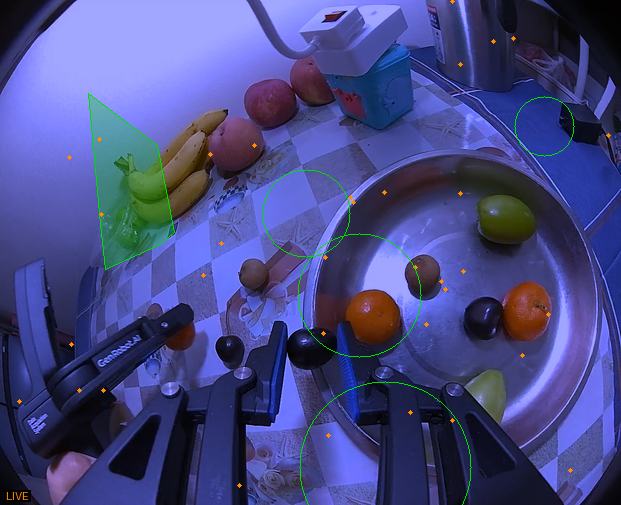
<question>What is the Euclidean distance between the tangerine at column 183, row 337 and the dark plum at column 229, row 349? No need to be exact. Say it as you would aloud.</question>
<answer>Forty-two millimetres</answer>
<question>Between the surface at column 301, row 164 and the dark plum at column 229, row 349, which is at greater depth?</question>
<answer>The surface at column 301, row 164</answer>
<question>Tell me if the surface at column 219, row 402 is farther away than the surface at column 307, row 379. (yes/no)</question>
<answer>No</answer>
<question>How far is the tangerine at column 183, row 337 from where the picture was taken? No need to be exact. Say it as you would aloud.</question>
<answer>One hundred seventy-seven millimetres</answer>
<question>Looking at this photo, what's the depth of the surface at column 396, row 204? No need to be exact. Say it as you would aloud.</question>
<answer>One hundred seventy-six millimetres</answer>
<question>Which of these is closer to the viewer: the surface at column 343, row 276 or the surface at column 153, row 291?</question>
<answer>The surface at column 343, row 276</answer>
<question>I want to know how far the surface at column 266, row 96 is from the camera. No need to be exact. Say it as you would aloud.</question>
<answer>Two hundred forty-seven millimetres</answer>
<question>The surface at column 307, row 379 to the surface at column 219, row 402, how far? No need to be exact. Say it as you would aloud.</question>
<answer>One hundred twenty-four millimetres</answer>
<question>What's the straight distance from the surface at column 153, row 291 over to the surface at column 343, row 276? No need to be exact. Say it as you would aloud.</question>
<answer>Two hundred seventy-four millimetres</answer>
